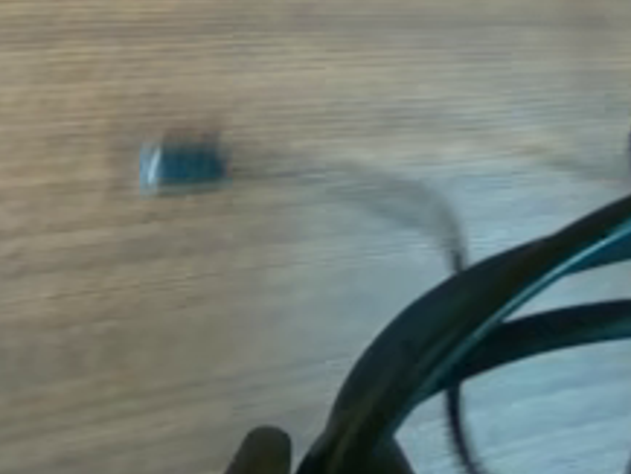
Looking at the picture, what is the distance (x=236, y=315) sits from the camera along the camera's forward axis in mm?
295

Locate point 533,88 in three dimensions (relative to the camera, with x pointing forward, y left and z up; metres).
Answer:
(0.350, -0.082, 0.056)

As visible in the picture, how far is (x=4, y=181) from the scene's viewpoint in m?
0.268

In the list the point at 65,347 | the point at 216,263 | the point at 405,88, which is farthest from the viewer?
the point at 405,88

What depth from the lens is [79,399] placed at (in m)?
0.274

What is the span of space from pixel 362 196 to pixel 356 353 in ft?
0.169

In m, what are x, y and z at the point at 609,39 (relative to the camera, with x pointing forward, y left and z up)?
(0.367, -0.116, 0.079)

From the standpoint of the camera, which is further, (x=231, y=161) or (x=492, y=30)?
(x=492, y=30)

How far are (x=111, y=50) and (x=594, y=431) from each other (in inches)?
8.54

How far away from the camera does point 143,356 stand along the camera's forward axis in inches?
11.10

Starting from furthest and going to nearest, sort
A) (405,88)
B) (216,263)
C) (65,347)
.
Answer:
(405,88) → (216,263) → (65,347)

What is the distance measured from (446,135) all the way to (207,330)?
0.359 feet

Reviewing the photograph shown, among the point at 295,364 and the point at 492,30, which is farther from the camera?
the point at 492,30

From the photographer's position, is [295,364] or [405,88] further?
[405,88]

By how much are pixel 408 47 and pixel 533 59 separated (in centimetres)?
5.5

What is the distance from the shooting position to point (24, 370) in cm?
26.8

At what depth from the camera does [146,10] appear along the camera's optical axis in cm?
28.9

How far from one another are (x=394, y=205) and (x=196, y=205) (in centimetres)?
7.0

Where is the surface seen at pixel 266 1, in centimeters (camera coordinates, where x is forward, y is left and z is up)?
(30.6, 1.6, 7.8)

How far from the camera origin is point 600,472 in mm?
349

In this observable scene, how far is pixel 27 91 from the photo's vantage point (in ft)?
0.893

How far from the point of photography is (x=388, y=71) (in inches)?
12.75

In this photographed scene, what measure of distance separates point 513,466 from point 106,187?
0.554ft
